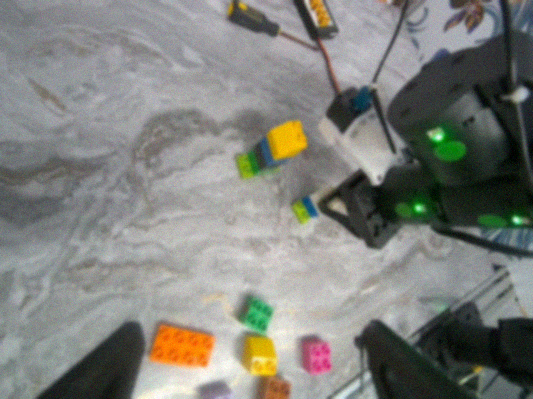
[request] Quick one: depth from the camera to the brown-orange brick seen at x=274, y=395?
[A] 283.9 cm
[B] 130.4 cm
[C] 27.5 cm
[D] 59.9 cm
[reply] [C]
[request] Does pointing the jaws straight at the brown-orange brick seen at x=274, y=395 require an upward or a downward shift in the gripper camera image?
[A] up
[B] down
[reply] [B]
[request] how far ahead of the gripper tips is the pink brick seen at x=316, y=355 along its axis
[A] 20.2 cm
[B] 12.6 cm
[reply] [B]
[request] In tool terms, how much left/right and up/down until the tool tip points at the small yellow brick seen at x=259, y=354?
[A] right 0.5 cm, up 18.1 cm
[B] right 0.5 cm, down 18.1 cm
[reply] [B]
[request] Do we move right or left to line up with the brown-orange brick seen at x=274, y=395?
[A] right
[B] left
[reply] [A]
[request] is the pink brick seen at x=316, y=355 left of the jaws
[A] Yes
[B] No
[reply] [B]
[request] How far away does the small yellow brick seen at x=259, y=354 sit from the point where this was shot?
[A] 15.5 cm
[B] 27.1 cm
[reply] [B]
